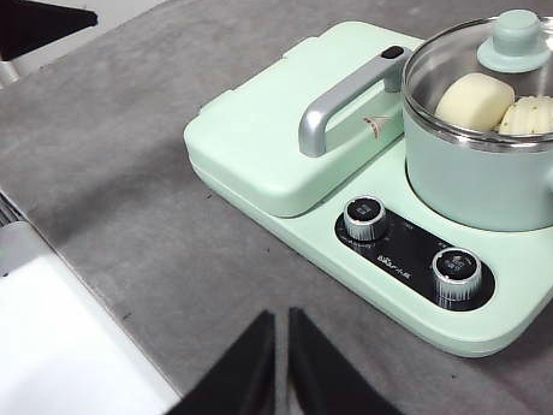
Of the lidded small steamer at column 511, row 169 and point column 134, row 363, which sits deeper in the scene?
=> When the lidded small steamer at column 511, row 169 and point column 134, row 363 are compared by camera distance, the farther is point column 134, row 363.
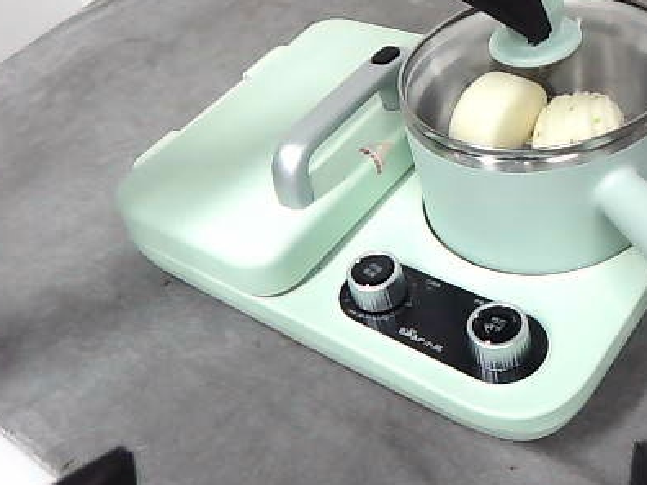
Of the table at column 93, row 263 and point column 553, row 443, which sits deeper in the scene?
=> When the table at column 93, row 263 and point column 553, row 443 are compared by camera distance, the farther is the table at column 93, row 263.
